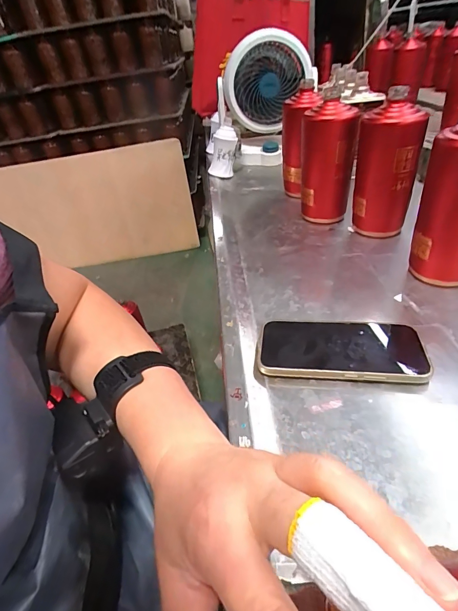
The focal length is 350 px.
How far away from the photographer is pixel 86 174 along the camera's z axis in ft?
5.703

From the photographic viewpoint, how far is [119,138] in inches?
67.58

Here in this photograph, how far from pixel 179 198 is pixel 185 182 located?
8.7 cm

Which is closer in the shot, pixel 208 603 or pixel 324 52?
pixel 208 603

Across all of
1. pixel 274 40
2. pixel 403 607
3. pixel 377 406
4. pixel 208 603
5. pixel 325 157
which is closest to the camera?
pixel 403 607

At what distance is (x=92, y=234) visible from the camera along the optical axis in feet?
6.202

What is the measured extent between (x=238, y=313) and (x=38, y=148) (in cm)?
172.0

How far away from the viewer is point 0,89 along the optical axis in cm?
145.5

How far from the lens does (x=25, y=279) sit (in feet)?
0.877

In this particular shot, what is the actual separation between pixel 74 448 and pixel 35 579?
7.6 centimetres

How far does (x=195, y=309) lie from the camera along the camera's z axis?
1.398 meters

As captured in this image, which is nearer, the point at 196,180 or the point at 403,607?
the point at 403,607

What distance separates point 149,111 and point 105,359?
5.426 ft

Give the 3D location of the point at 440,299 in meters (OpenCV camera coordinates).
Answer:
(0.251, -0.008, 0.420)

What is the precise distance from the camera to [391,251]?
521mm

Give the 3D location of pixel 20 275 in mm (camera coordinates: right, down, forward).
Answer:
(-155, -23, 264)

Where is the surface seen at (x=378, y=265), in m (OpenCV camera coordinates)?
(0.205, -0.055, 0.487)

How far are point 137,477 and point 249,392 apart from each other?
0.422 ft

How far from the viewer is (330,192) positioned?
58.3 centimetres

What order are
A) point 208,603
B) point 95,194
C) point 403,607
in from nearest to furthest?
point 403,607 → point 208,603 → point 95,194

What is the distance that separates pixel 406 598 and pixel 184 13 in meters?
2.818

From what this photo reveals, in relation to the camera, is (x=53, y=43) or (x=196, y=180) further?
(x=196, y=180)

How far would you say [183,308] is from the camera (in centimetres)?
143.7
